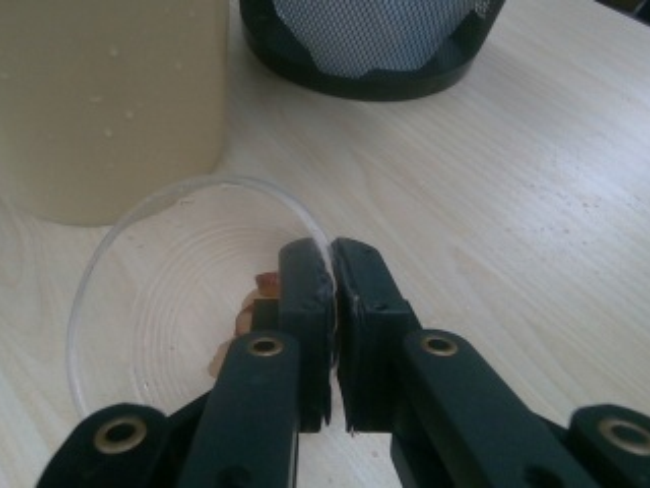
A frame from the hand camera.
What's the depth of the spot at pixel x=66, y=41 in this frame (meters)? 0.141 m.
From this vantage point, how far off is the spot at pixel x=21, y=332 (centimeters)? 18.2 cm.
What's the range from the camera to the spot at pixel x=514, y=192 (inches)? 10.6 in.
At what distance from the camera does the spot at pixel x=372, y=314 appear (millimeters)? 77 mm.
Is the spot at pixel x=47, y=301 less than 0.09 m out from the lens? No.
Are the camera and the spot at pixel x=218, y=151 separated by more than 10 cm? Yes.
